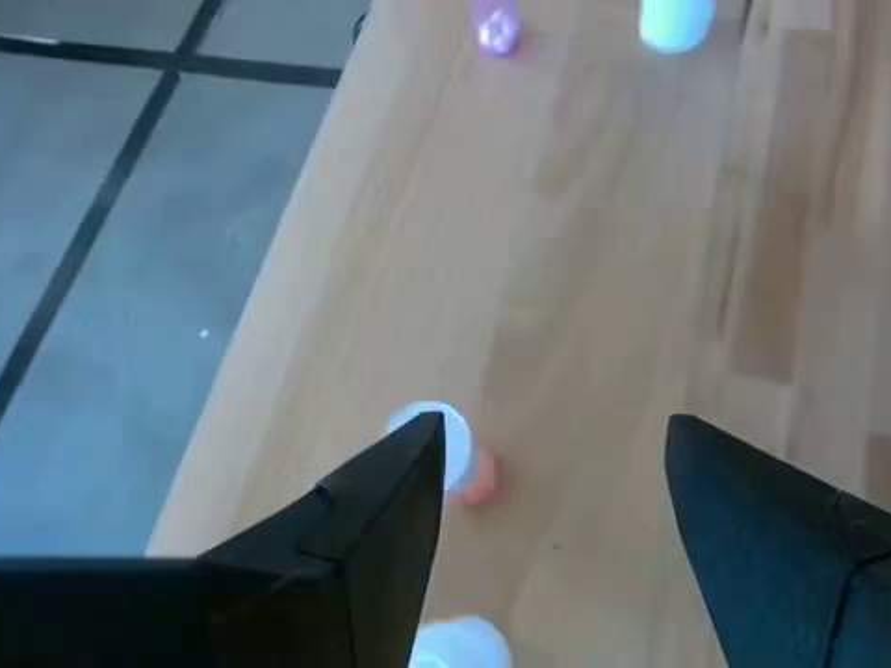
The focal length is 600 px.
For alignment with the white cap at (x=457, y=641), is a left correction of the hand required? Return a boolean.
true

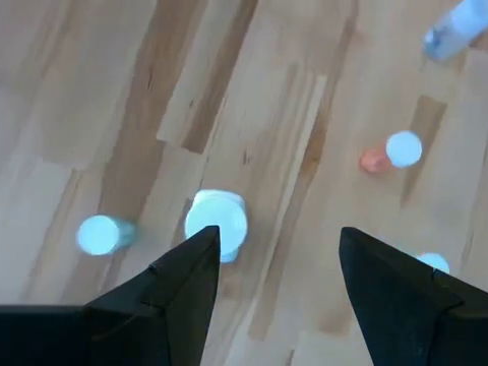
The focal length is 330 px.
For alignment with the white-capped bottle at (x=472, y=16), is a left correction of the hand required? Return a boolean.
false

